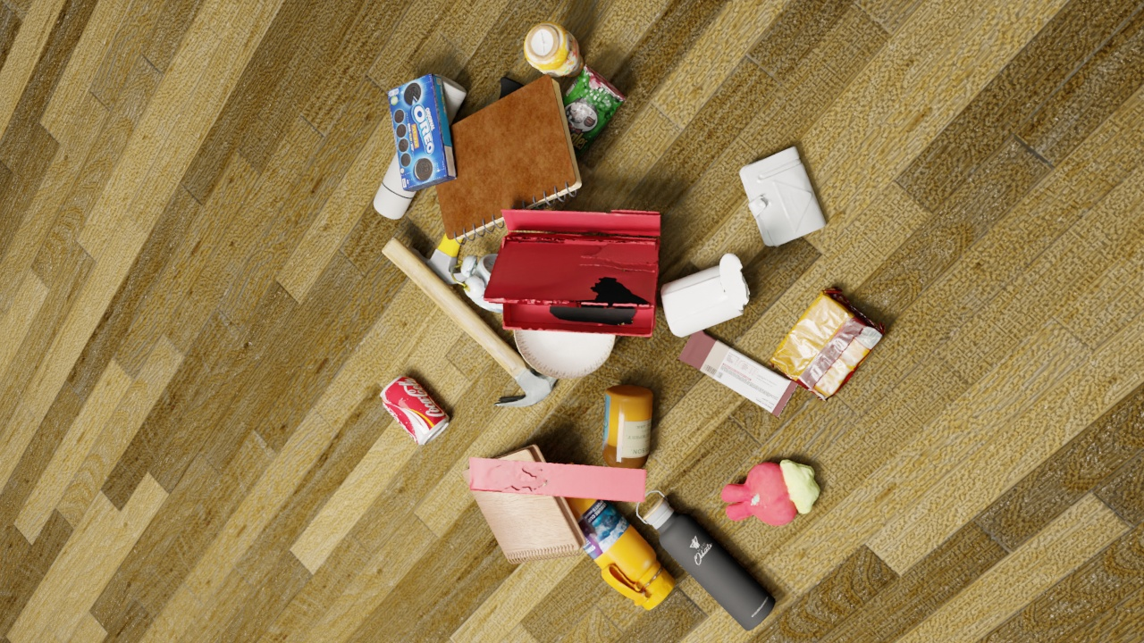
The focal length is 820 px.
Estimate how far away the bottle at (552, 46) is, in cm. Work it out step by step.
Edges: (523, 49), (580, 49)
Physical size across the line of sight ≈ 7.6 cm
Apparent size = 580 - 523 = 57 px
Distance = focal length · physical size / apparent size = 820 · 7.6 / 57 = 109.3 cm
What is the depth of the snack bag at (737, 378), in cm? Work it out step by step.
Edges: (687, 341), (788, 400)
Physical size across the line of sight ≈ 16.3 cm
Apparent size = √((788 - 687)² + (400 - 341)²) = 117 px
Distance = focal length · physical size / apparent size = 820 · 16.3 / 117 = 114.2 cm
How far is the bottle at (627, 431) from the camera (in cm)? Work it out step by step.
Edges: (629, 385), (625, 468)
Physical size across the line of sight ≈ 12.0 cm
Apparent size = √((629 - 625)² + (468 - 385)²) = 83 px
Distance = focal length · physical size / apparent size = 820 · 12.0 / 83 = 118.6 cm
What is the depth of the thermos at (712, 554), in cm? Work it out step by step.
Edges: (637, 505), (758, 624)
Physical size across the line of sight ≈ 24.4 cm
Apparent size = √((758 - 637)² + (624 - 505)²) = 170 px
Distance = focal length · physical size / apparent size = 820 · 24.4 / 170 = 117.7 cm
